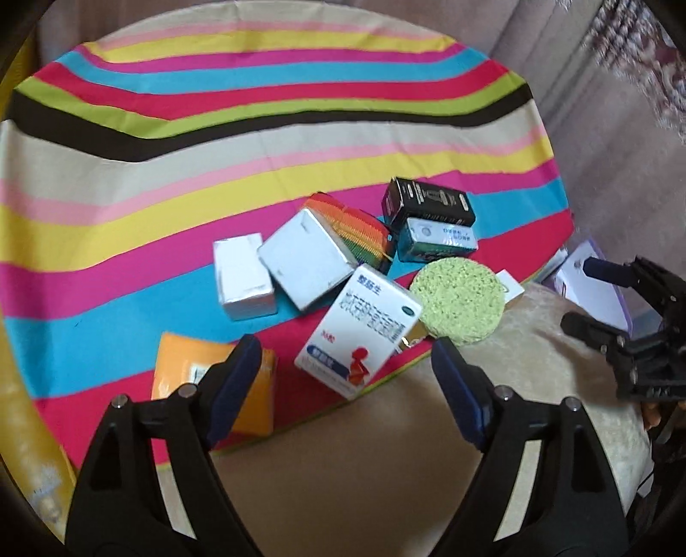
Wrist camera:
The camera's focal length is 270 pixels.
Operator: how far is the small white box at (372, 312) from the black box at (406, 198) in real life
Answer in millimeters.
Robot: 123 millimeters
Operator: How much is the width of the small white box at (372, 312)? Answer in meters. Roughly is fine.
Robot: 0.04 meters
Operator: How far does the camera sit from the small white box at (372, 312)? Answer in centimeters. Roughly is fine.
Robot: 13 centimeters
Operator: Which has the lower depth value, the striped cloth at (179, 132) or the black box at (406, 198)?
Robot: The black box
